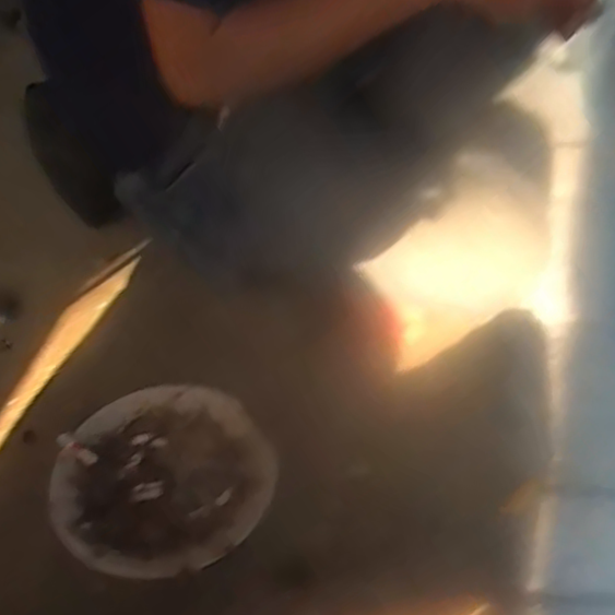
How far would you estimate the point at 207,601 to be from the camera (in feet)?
1.88

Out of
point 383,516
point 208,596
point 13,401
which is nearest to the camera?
point 208,596

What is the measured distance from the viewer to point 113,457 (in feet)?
2.15

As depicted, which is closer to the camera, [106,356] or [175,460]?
[175,460]

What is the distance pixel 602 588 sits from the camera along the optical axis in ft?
1.86

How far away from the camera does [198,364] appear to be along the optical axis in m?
0.76

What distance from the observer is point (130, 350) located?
0.77 m

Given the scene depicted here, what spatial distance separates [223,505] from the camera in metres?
0.62

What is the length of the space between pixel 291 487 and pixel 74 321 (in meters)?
0.30

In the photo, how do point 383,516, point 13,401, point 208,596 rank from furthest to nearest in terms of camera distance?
point 13,401
point 383,516
point 208,596

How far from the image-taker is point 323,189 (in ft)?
2.48

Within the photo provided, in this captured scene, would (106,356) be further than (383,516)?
Yes

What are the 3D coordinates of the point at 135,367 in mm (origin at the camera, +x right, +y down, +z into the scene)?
(-177, 66, 760)

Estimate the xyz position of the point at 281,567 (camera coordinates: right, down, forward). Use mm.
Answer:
(-23, 224, 596)

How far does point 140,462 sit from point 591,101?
76.1 cm

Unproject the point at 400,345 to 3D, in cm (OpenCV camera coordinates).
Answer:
(9.5, 4.2, 74.1)

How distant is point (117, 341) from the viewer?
30.38 inches

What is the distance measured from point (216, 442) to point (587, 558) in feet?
1.13

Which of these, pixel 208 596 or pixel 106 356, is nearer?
pixel 208 596

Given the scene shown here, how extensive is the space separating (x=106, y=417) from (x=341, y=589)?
27.0 cm

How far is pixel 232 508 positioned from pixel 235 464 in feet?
0.14

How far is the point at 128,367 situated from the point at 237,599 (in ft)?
0.94

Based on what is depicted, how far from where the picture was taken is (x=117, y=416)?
68.0cm
